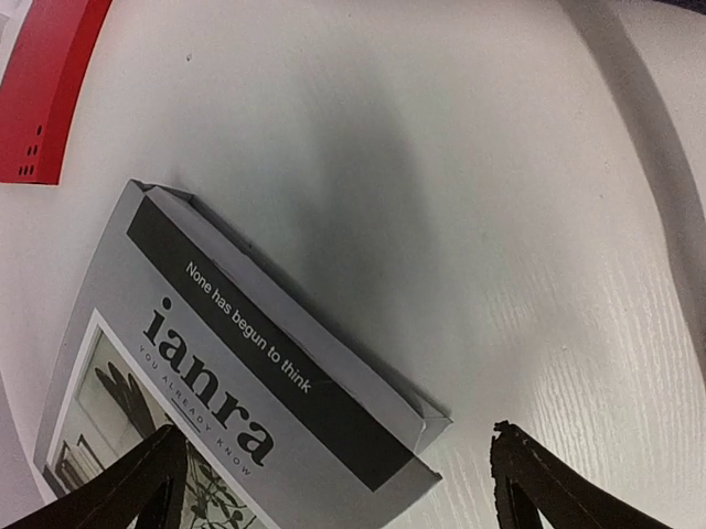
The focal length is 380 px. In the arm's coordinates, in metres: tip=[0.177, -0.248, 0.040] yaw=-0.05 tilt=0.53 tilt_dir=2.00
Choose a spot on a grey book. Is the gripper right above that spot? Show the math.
Grey book: pixel (184, 336)
Spot straight below the gripper: (354, 432)
Error right in the picture ≈ -0.064 m
Error up in the picture ≈ 0.025 m
Picture right, in the arm's axes = (cos(yaw), sin(yaw)) = (cos(-0.05), sin(-0.05)) = (0.999, -0.050)
Picture up, in the arm's axes = (-sin(yaw), cos(yaw)) = (0.050, 0.999)
Move = error right × picture right + error up × picture up = -0.064 × (0.999, -0.050) + 0.025 × (0.050, 0.999) = (-0.063, 0.028) m
Goal = tip + move = (0.177, -0.248) + (-0.063, 0.028) = (0.114, -0.220) m
Distance to move = √((-0.063)² + 0.028²) = 0.069 m
Lined up (within 0.02 m)? 0.069 ≥ 0.02, so no
